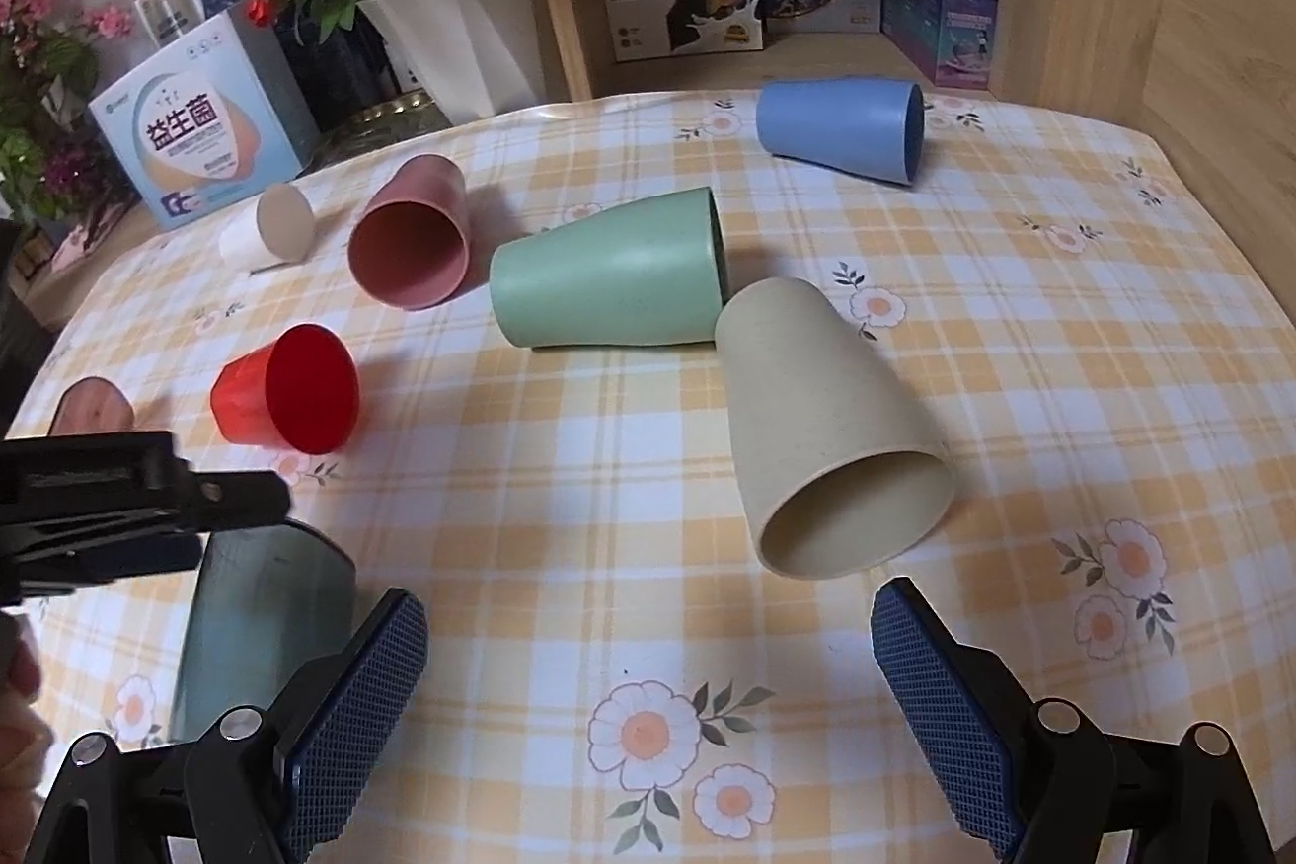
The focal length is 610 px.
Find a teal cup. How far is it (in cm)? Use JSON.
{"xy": [634, 272], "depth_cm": 25.1}
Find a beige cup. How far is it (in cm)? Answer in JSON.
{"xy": [876, 450], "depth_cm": 16.5}
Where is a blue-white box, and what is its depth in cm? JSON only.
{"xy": [211, 120], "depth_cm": 50.7}
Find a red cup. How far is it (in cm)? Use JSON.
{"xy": [288, 392], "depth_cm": 25.9}
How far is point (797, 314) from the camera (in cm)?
22.2
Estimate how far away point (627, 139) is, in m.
0.43
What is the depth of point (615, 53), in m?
0.60
